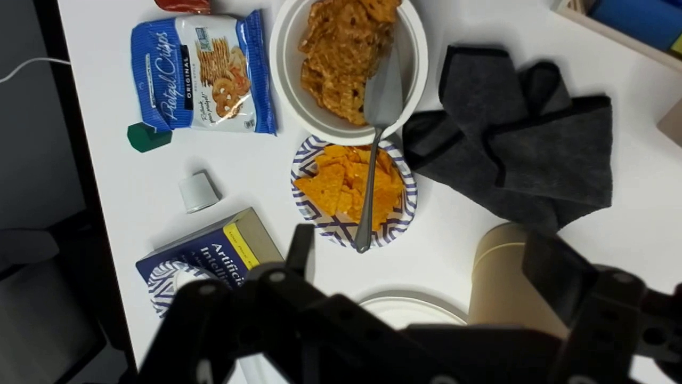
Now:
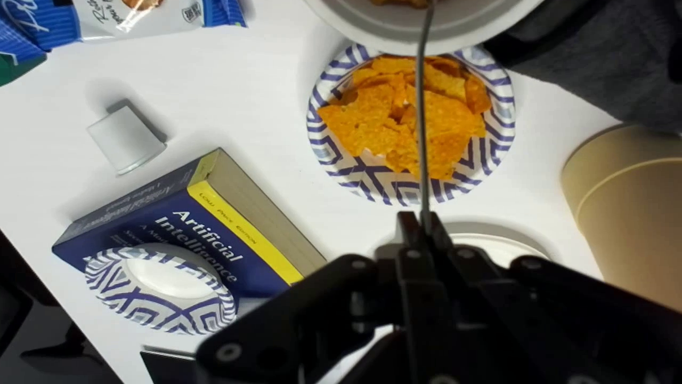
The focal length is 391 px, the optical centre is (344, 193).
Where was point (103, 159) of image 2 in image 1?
[183, 206]
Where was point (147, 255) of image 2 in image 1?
[188, 268]
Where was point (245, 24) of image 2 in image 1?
[276, 135]
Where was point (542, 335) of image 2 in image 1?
on the gripper
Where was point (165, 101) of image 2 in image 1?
[226, 173]
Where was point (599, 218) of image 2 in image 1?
[474, 280]
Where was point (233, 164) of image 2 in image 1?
[257, 219]
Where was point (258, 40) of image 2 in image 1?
[280, 143]
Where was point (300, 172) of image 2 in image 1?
hidden
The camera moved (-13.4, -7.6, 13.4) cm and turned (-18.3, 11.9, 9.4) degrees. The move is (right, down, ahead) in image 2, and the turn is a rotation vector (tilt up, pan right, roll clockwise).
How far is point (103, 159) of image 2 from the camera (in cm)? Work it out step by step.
Match in image 1: (183, 206)
Lens distortion: small
With the camera's turn undone = (183, 206) rotated by (18.3, -11.9, -9.4) degrees = (64, 110)
Disparity in y = 110 − 159 = -49 px
Pixels from centre = 110 − 193 = -83 px
Depth = (focal length × move down − pixels from centre × move ahead) / disparity = (391 × (-7.6) − (-83) × 13.4) / (-49) = (-2971.6 − (-1112.2)) / (-49) = -1859.4 / (-49) = 37.9 cm
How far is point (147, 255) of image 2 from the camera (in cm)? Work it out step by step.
Match in image 1: (188, 268)
Lens distortion: small
With the camera's turn undone = (188, 268) rotated by (18.3, -11.9, -9.4) degrees = (94, 177)
Disparity in y = 177 − 255 = -78 px
Pixels from centre = 177 − 193 = -16 px
Depth = (focal length × move down − pixels from centre × move ahead) / disparity = (391 × (-7.6) − (-16) × 13.4) / (-78) = (-2971.6 − (-214.4)) / (-78) = -2757.2 / (-78) = 35.3 cm
